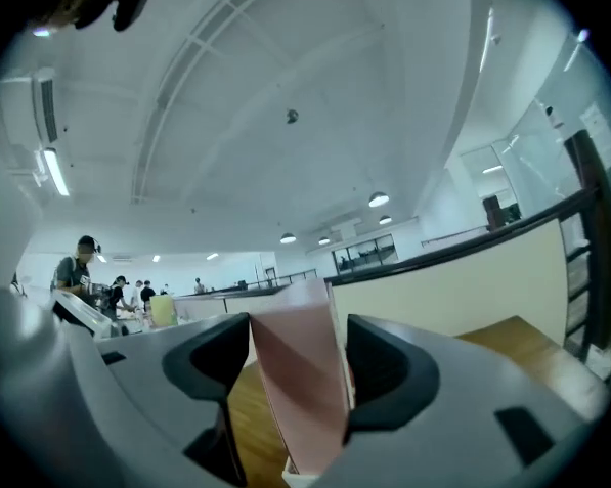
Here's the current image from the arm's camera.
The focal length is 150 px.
Relative to the camera, is point column 264, row 276 farther off than point column 266, row 153?
(1) Yes
(2) No
1
Point column 250, row 238 or point column 389, row 165, which one's closer?
(1) point column 250, row 238
(2) point column 389, row 165
2
What's the camera depth reading for point column 320, row 113?
(1) 118 cm
(2) 219 cm
2
Depth reading at point column 331, row 131?
(1) 1066 cm
(2) 264 cm
(3) 531 cm
2
i need the depth for point column 356, row 138
(1) 291 cm
(2) 429 cm
(3) 198 cm
(4) 632 cm
1
